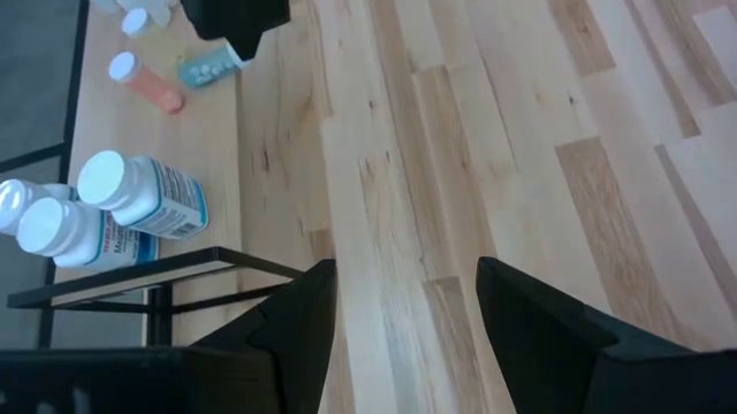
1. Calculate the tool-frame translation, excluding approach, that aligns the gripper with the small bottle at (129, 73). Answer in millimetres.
Left by 214 mm / up by 58 mm.
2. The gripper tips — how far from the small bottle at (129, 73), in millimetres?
322 mm.
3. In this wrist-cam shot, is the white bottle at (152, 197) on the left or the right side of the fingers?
Left.
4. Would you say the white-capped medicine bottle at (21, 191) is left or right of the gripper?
Left.
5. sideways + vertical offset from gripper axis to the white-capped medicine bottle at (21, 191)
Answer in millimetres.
Left by 262 mm / down by 22 mm.
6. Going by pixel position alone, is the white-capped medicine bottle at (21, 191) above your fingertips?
Yes.
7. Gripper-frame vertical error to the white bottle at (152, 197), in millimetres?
Down by 25 mm.
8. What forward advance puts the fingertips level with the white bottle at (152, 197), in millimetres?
152 mm.
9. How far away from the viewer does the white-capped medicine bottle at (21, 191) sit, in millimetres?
264 mm.
